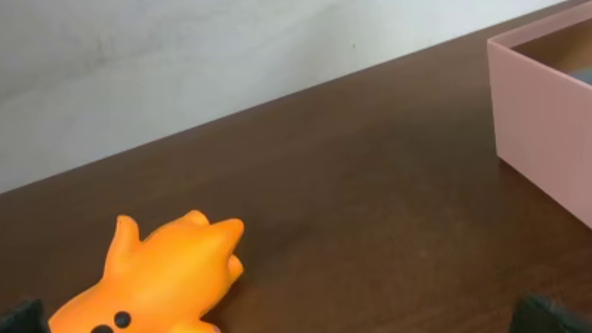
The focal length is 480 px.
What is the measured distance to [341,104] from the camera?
0.56 meters

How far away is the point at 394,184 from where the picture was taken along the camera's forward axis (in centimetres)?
41.0

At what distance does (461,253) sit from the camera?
1.067 ft

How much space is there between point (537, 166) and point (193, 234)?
0.25 m

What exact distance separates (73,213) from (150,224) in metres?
0.13

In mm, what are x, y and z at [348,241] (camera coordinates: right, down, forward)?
(39, 57, 367)

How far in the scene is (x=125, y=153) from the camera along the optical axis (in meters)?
0.63

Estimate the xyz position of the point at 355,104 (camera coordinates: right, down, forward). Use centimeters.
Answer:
(6.9, -7.2, 55.6)

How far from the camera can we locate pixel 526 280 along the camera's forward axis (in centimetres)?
29.3

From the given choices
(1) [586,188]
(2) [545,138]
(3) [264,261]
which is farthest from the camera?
(3) [264,261]

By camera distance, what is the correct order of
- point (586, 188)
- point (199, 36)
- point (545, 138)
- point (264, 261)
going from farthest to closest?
point (199, 36)
point (264, 261)
point (545, 138)
point (586, 188)

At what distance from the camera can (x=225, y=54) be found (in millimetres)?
596

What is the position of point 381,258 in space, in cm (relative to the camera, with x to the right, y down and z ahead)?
(6.0, 6.5, 34.4)

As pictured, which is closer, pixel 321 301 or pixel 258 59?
pixel 321 301

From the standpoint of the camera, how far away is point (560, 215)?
32.9cm

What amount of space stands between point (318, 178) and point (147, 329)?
209 millimetres

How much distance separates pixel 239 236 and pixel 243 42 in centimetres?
32.7

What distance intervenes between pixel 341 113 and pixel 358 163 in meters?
0.11

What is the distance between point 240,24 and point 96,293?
38.2 cm

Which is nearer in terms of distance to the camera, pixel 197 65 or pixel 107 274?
pixel 107 274

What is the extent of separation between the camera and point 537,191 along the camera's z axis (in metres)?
0.35

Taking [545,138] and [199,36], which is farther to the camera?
[199,36]

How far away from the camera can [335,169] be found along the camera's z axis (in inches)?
17.95
